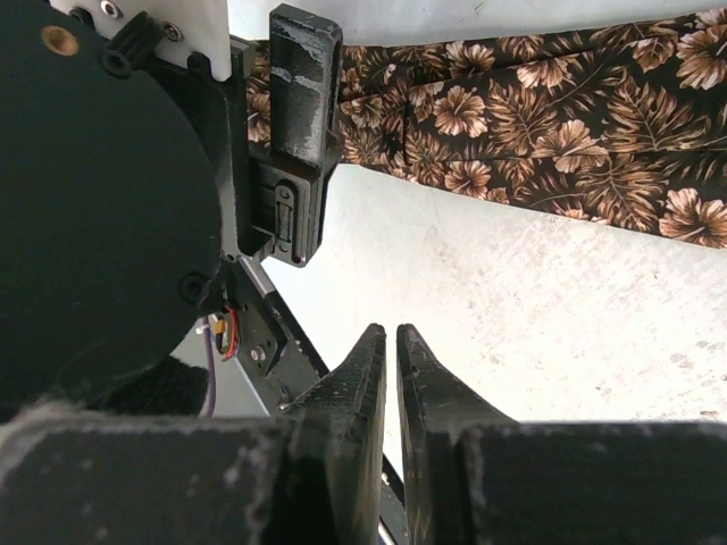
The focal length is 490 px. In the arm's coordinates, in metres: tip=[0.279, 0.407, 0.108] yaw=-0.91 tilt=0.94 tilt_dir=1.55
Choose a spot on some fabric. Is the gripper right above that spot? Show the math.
Fabric: at (673, 127)
Going straight down, the gripper lands at: (554, 260)
Offset right in the picture ≈ 0.043 m
Offset up in the picture ≈ 0.058 m
Picture right, in the arm's axes = (cos(yaw), sin(yaw)) = (cos(-0.91), sin(-0.91)) = (0.614, -0.790)
Picture up, in the arm's axes = (-sin(yaw), cos(yaw)) = (0.790, 0.614)
Move = offset right * picture right + offset up * picture up = 0.043 * (0.614, -0.790) + 0.058 * (0.790, 0.614) = (0.072, 0.002) m
Target = tip + move = (0.279, 0.407) + (0.072, 0.002) = (0.351, 0.409) m
Distance to move = sqrt(0.072^2 + 0.002^2) = 0.072 m
Lined up (within 0.02 m)? 0.072 >= 0.02, so no
